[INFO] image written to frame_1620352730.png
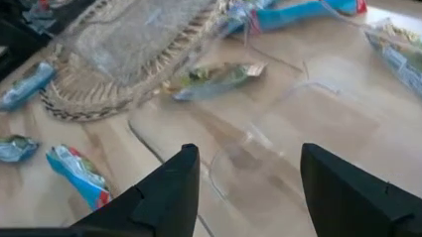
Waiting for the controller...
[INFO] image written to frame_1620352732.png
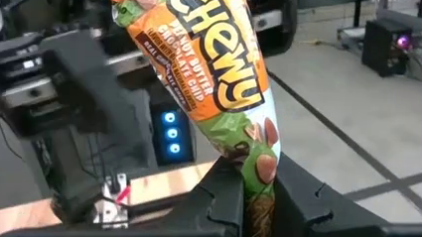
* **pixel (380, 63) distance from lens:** 3.319 metres
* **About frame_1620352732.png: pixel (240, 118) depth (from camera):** 0.083 metres
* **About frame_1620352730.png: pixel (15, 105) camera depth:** 0.551 metres
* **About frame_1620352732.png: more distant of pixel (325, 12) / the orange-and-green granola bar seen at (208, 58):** Pixel (325, 12)
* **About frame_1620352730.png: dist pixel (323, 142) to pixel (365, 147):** 0.034 metres
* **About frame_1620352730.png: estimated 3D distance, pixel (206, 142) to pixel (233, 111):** 0.042 metres
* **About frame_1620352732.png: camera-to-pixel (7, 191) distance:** 2.155 metres
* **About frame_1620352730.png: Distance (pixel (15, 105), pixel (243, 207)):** 0.457 metres
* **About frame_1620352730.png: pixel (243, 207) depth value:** 0.274 metres
